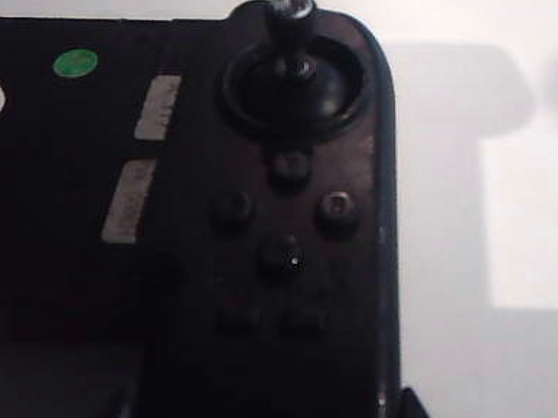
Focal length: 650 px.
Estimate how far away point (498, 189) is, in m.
0.160
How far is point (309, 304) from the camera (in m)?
0.097
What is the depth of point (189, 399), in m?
0.090
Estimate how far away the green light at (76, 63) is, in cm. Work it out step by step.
Real span ≈ 1.0 cm
Edges: (54, 63), (97, 63)
Apparent span = 97 − 54 = 43 px
Distance = focal length × real span ÷ apparent span = 650 × 1.0 ÷ 43 = 15.1 cm
